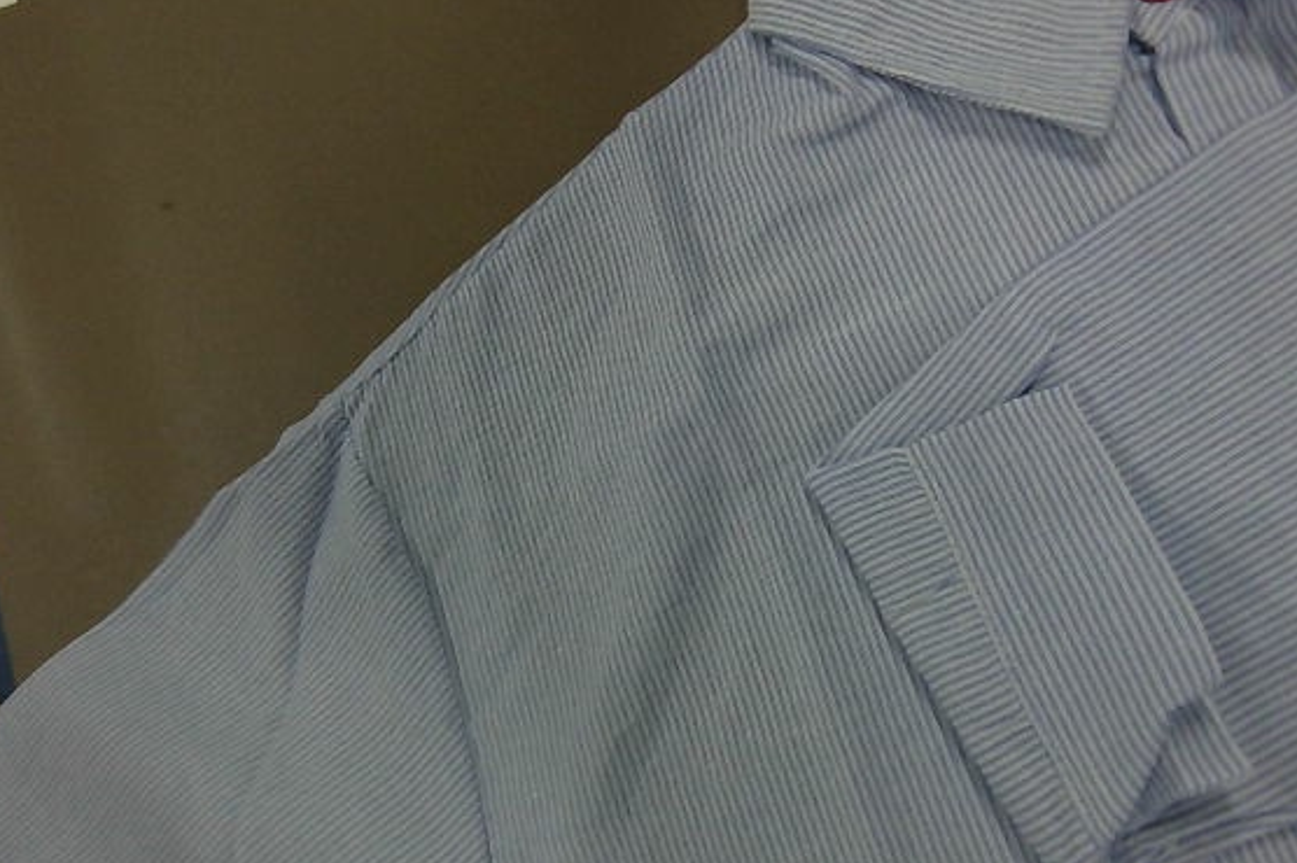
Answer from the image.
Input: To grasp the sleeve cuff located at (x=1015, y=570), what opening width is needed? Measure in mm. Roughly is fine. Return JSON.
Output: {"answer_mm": 64}
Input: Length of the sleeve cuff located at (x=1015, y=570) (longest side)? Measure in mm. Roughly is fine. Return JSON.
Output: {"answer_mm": 104}
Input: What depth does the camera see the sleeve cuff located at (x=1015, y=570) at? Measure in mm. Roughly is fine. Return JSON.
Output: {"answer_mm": 265}
